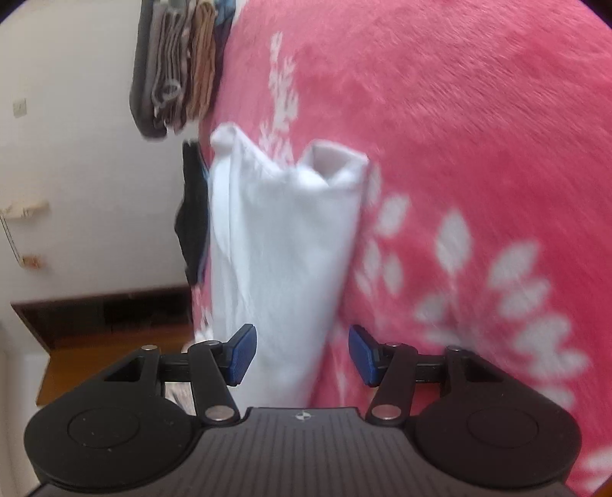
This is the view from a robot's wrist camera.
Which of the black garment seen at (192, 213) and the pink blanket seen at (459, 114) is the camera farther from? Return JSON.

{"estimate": "black garment"}

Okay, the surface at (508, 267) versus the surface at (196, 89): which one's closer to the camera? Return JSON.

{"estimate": "surface at (508, 267)"}

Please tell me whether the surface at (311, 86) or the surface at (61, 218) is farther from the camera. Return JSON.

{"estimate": "surface at (61, 218)"}

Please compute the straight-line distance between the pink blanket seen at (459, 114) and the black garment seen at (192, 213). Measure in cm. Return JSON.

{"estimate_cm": 59.8}

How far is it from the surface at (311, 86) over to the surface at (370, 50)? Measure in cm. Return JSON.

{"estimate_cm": 5.5}

